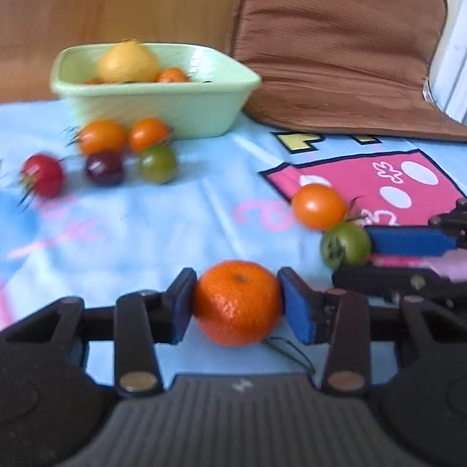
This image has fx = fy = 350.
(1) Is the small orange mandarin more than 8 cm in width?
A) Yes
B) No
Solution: B) No
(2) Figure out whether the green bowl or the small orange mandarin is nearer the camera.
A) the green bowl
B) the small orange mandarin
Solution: B) the small orange mandarin
